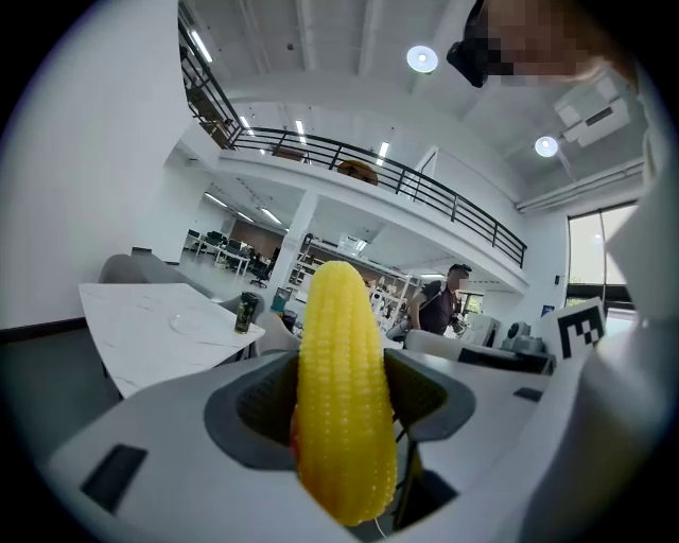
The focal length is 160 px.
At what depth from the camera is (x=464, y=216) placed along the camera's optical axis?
9.467 ft

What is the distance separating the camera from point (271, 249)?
18.812ft

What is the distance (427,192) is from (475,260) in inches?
68.45

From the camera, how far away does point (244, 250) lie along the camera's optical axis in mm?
5397

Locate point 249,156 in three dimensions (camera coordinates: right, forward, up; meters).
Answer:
(-1.760, 2.457, 2.244)

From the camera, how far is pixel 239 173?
2533 mm

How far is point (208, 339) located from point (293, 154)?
354.6 cm

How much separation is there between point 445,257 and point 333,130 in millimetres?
5531

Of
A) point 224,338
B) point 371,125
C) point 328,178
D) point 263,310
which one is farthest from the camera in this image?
point 371,125

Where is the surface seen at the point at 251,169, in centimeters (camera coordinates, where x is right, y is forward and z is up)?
(-170.0, 252.6, 197.5)

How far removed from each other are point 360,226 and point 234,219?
5224 mm

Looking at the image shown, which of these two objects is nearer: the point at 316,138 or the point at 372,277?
the point at 316,138

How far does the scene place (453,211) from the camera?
2.74 meters

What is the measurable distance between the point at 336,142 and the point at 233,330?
3.63 metres

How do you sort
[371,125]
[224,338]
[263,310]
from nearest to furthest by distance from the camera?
[224,338] → [263,310] → [371,125]

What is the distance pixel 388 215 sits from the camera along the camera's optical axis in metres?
2.53

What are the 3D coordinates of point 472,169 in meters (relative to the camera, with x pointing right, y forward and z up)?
(3.359, 2.985, 2.640)

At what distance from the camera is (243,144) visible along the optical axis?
2.90 metres

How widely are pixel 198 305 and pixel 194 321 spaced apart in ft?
0.59

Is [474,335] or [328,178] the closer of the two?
[328,178]

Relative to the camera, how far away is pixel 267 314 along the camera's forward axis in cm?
96.4

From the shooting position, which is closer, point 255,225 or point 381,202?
point 381,202

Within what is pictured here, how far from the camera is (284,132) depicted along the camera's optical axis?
2753mm
